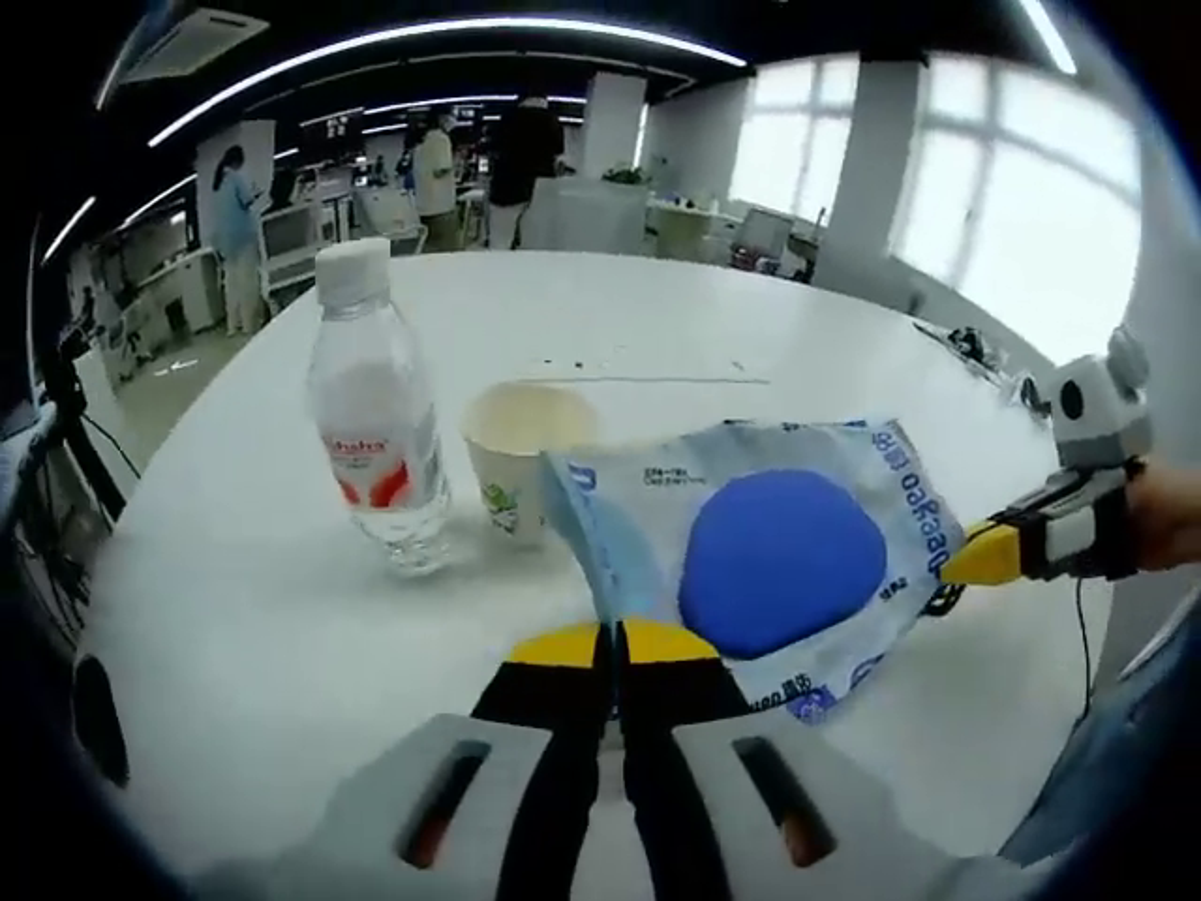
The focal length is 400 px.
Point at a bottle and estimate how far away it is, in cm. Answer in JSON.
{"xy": [368, 385], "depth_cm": 13.2}
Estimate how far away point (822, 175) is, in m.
2.359
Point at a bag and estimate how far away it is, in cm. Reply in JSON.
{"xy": [794, 543], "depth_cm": 14.4}
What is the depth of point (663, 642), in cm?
9.5
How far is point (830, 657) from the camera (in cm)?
11.9
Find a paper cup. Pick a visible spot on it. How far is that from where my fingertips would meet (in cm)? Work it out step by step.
Where the fingertips would meet: at (604, 600), depth ≈ 12.4 cm
Paper cup: at (518, 421), depth ≈ 20.4 cm
Forward = object depth − fingertip depth = 20.4 − 12.4 = 8.0 cm
Right of the fingertips ≈ -4.7 cm
Down from the fingertips ≈ -6.4 cm
Distance = √(forward² + right² + down²) = √(8.0² + (-4.7)² + (-6.4)²) = 11.3 cm
